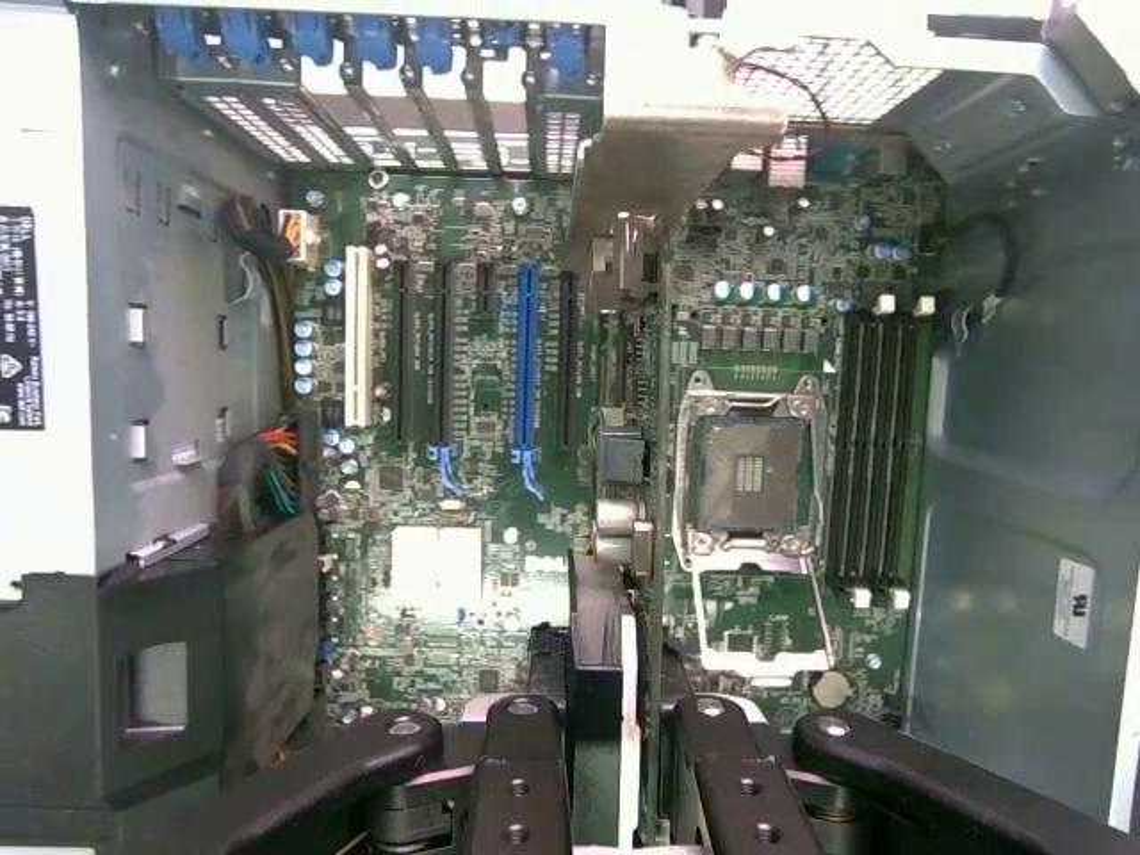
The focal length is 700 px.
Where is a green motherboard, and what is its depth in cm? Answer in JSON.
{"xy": [453, 506], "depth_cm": 35.4}
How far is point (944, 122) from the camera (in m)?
0.274
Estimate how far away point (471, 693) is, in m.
0.368
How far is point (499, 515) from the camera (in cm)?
35.8
